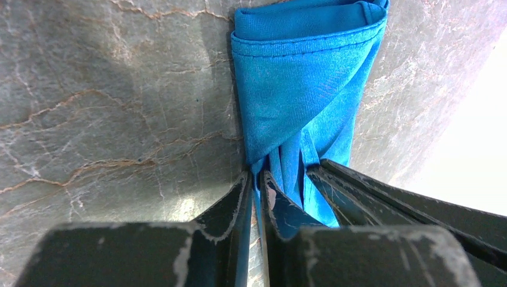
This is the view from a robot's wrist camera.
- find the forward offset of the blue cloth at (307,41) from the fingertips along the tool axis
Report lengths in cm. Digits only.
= 1.4
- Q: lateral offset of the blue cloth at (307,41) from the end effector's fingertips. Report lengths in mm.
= 21 to the right
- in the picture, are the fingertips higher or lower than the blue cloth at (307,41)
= lower
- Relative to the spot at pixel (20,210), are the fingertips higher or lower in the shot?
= higher
